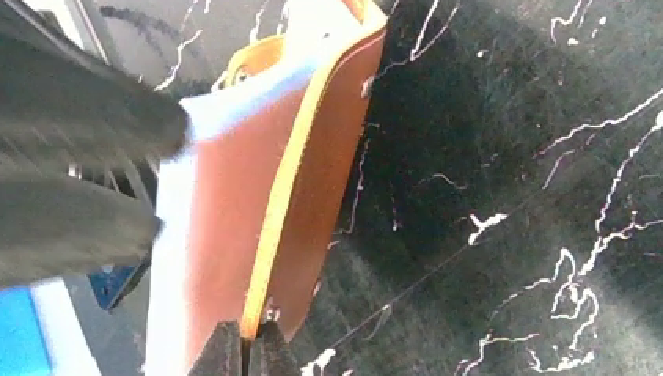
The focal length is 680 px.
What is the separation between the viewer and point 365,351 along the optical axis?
26.4 cm

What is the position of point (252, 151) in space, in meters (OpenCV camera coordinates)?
(-0.017, -0.007, 0.142)

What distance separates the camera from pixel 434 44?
237 mm

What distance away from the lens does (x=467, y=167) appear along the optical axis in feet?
0.752

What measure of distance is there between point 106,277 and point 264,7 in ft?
0.672

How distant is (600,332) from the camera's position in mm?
201

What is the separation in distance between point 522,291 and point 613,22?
81mm

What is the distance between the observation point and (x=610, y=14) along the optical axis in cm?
19.8

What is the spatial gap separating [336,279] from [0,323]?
0.316 meters

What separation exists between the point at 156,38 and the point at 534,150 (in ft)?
0.714

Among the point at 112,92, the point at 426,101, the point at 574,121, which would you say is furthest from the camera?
the point at 426,101

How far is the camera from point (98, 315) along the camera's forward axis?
418 millimetres

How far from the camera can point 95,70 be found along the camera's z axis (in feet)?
0.414

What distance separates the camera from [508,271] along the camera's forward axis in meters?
0.220

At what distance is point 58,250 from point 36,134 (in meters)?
0.028

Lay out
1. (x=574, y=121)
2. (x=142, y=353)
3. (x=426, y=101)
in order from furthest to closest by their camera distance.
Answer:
(x=142, y=353) → (x=426, y=101) → (x=574, y=121)

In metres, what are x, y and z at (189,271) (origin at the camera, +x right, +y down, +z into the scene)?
(-0.033, 0.019, 0.154)

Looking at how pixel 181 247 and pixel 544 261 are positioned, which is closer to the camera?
pixel 181 247

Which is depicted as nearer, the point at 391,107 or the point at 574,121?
the point at 574,121

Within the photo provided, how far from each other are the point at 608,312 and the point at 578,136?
0.166ft

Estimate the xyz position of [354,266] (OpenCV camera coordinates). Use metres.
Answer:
(0.008, 0.031, 0.266)

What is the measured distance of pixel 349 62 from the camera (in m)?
0.156

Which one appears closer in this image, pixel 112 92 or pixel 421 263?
pixel 112 92
